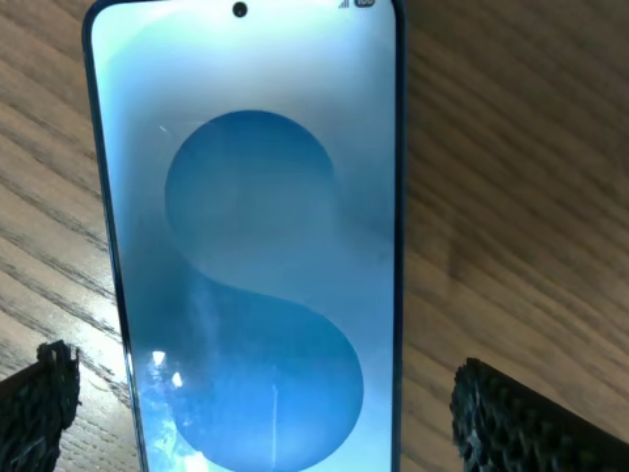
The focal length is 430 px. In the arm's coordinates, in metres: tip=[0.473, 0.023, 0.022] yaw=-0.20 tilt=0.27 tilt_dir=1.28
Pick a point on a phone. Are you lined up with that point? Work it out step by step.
Phone: at (248, 89)
Spot straight below the gripper: (258, 344)
Offset right in the picture ~ -0.003 m
Offset up in the picture ~ 0.067 m
Picture right, in the arm's axes = (cos(yaw), sin(yaw)) = (cos(-0.20), sin(-0.20)) = (0.980, -0.199)
Picture up, in the arm's axes = (-sin(yaw), cos(yaw)) = (0.199, 0.980)
Move = offset right * picture right + offset up * picture up = -0.003 * (0.980, -0.199) + 0.067 * (0.199, 0.980) = (0.010, 0.066) m
New position = tip + move = (0.473, 0.023) + (0.010, 0.066) = (0.483, 0.089) m
Distance to move = sqrt(0.010**2 + 0.066**2) = 0.067 m
Lined up (within 0.02 m)? 0.067 >= 0.02, so no
